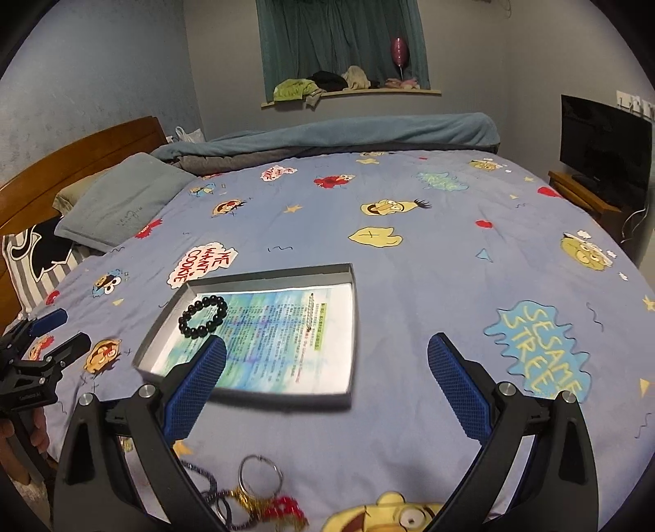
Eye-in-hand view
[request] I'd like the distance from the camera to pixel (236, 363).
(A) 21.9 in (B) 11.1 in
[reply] (B) 11.1 in
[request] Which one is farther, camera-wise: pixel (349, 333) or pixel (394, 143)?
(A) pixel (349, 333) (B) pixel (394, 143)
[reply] (B) pixel (394, 143)
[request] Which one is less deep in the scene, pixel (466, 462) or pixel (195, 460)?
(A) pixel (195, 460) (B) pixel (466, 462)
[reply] (B) pixel (466, 462)
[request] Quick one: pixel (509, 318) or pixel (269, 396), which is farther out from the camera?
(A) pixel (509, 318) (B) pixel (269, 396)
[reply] (A) pixel (509, 318)
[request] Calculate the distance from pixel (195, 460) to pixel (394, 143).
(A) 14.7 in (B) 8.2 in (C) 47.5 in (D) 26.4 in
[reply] (C) 47.5 in
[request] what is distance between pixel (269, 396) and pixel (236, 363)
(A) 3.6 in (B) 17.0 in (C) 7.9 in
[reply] (A) 3.6 in
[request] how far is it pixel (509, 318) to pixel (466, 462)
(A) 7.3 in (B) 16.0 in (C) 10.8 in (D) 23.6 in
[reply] (A) 7.3 in
